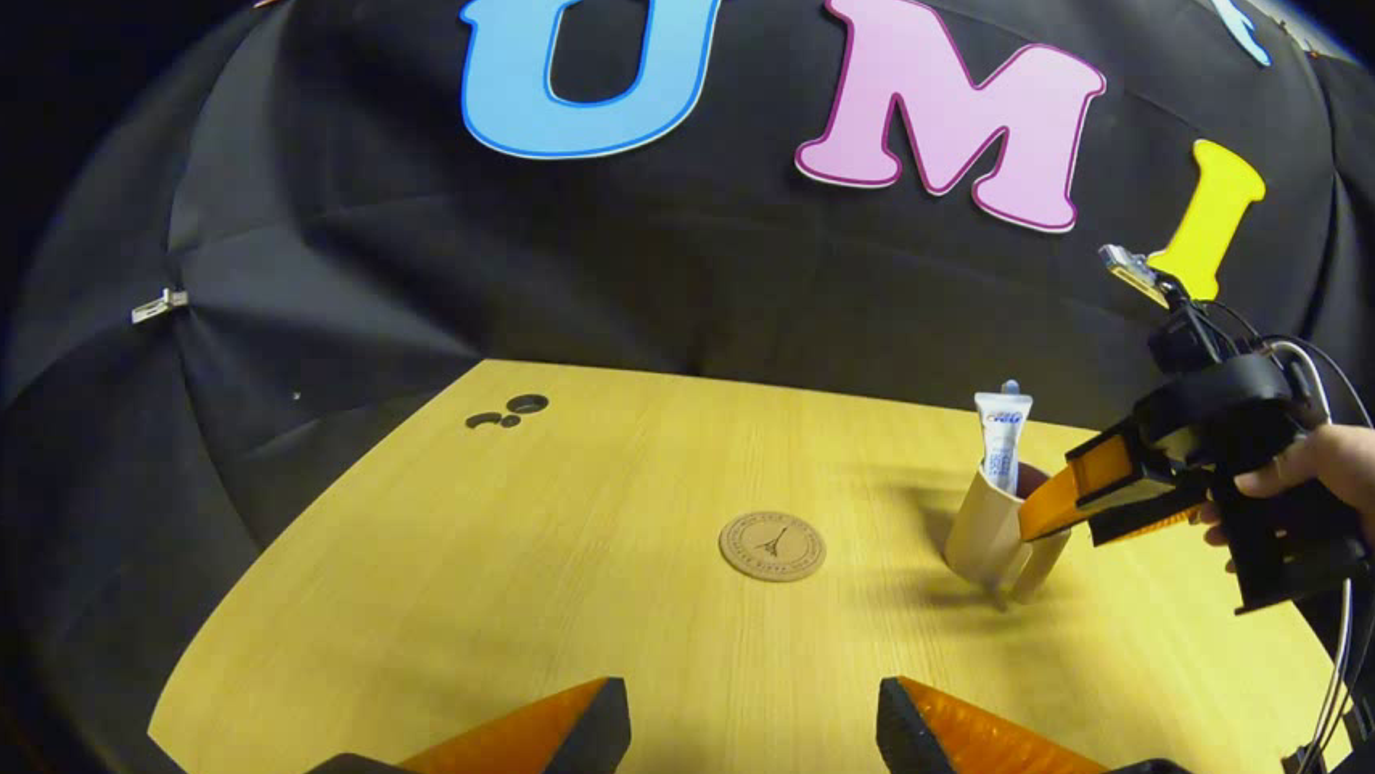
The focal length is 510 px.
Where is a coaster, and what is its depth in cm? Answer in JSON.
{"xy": [772, 546], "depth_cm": 43.1}
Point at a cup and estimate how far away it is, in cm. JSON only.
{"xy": [989, 530], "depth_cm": 39.4}
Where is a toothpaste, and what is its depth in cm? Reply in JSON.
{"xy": [1002, 433], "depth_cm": 40.0}
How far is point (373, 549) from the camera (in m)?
0.342
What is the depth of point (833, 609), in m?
0.376
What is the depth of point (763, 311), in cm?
61.8
